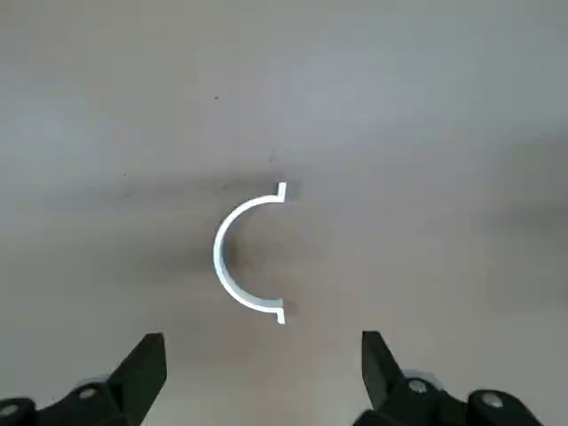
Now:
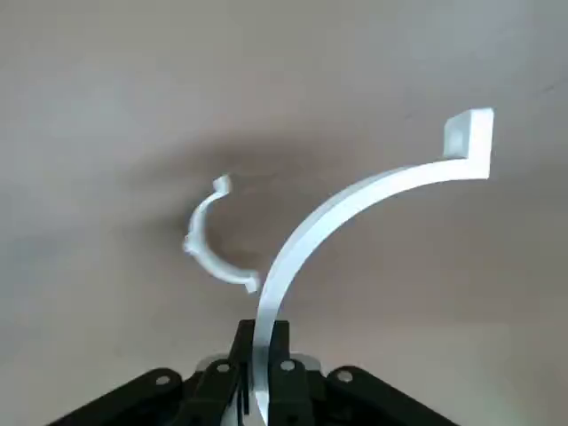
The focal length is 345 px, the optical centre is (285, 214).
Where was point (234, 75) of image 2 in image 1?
out of view
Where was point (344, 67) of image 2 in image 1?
[67, 155]
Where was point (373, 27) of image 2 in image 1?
[88, 129]
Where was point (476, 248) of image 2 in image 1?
[180, 309]
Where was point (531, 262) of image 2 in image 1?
[222, 322]
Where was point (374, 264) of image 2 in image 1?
[101, 317]
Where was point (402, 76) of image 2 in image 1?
[112, 169]
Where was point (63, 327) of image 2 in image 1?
out of view
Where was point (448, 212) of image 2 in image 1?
[156, 278]
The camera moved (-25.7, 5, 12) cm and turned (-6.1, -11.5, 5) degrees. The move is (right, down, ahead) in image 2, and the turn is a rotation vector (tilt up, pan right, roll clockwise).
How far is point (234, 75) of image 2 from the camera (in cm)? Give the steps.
Match in image 1: out of view, so can't triangulate
Estimated depth ≈ 37.7 cm
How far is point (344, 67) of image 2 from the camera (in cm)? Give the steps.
Match in image 1: (67, 155)
Lens distortion: small
Corrected for the turn = (67, 155) rotated by (6.1, 11.5, -5) degrees = (145, 139)
Disparity in x = 145 − 344 = -199 px
Pixels from centre = 145 − 285 = -140 px
Depth = (focal length × move right − pixels from centre × move ahead) / disparity = (345 × (-25.7) − (-140) × 12) / (-199) = (-8866.5 − (-1680)) / (-199) = -7186.5 / (-199) = 36.1 cm
